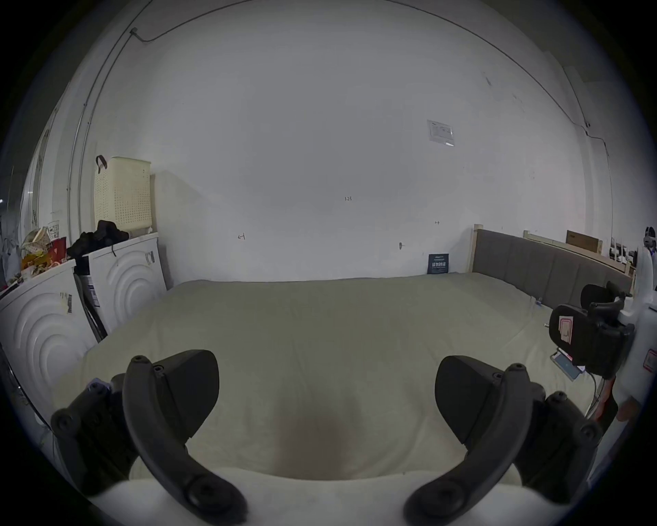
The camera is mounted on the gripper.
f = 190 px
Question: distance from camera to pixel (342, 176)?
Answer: Roughly 40.8 inches

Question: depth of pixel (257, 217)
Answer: Roughly 41.9 inches

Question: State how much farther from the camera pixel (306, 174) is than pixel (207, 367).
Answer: Roughly 37.2 inches

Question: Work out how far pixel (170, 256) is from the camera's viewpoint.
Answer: Roughly 42.4 inches

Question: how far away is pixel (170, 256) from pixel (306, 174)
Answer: Roughly 43.1 inches

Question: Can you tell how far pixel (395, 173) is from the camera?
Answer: Roughly 41.1 inches

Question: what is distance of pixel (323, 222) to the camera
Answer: Roughly 43.2 inches

